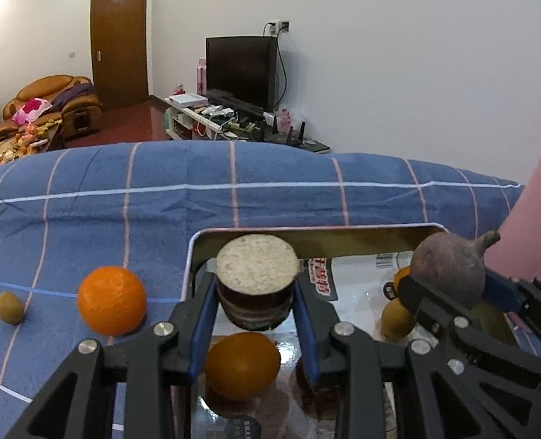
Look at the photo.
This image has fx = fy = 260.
Operator: Give the depth of point (291, 176) relative to the camera. Round it.
Robot: 0.2 m.
Operator: Straight-line distance, point (219, 31) to point (51, 73)? Round it.
Robot: 2.8 m.
Operator: I need to know if point (287, 128) is closer than 3.3 m to the camera.
Robot: Yes.
Operator: Depth to point (123, 52), please. Round it.
Robot: 2.8 m.
